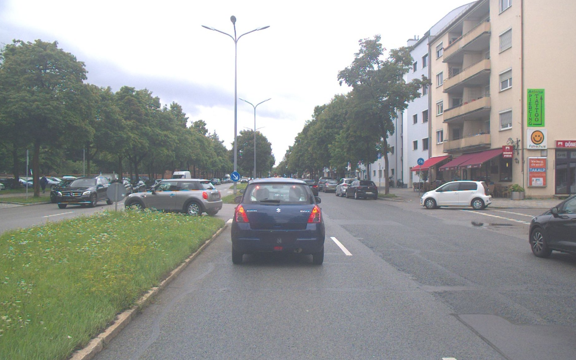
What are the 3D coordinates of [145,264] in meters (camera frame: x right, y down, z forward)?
(-1.98, 1.12, 7.02)

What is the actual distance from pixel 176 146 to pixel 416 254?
6822 cm

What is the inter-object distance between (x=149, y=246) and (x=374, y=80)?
31.3 metres

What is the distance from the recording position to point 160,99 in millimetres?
62052

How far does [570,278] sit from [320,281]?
13.5 feet

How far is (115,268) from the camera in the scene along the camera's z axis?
20.4 ft

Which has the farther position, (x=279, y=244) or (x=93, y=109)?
(x=93, y=109)

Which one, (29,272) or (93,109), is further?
(93,109)

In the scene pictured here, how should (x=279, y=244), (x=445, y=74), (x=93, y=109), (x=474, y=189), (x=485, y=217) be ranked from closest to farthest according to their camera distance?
(x=279, y=244)
(x=485, y=217)
(x=474, y=189)
(x=93, y=109)
(x=445, y=74)

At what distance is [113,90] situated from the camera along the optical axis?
4641 cm

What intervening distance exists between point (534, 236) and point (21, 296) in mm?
9855

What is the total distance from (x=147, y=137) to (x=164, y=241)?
49.4 m

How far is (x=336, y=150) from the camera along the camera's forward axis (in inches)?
2267

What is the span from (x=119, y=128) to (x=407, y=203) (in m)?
28.0

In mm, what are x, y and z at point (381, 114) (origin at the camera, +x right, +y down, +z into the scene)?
(6952, -4632, 37323)

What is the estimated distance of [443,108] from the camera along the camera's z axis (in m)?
48.5

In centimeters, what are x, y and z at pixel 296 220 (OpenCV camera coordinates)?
(16, 67, 865)

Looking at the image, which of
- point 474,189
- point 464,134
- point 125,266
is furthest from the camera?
point 464,134

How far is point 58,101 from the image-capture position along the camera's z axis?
1383 inches

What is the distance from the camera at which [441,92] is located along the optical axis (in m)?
49.2

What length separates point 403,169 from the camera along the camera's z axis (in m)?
63.8

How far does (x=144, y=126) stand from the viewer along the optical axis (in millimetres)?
54865

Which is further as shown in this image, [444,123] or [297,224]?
[444,123]
